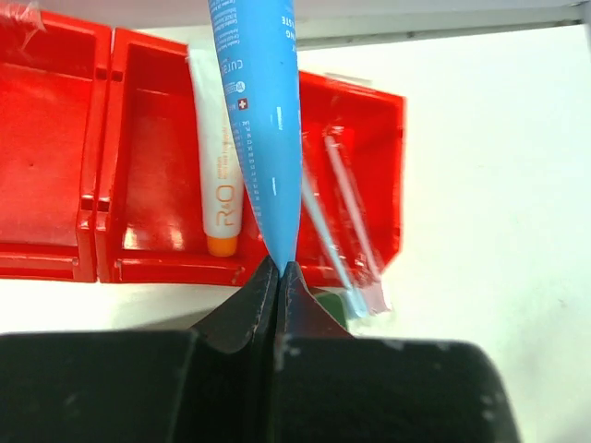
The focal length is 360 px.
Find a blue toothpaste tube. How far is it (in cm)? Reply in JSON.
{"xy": [253, 31], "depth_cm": 11.6}
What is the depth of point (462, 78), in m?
0.45
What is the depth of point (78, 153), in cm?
29.5
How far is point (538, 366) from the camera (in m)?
0.48
